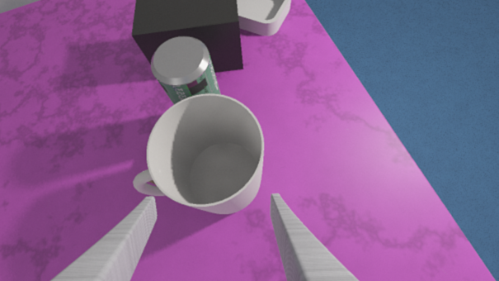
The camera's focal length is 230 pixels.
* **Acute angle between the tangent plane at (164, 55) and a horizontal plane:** 0°
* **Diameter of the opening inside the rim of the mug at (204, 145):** 9 cm
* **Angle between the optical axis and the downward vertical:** 21°
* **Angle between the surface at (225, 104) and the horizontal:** 90°
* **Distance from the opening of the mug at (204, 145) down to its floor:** 11 cm
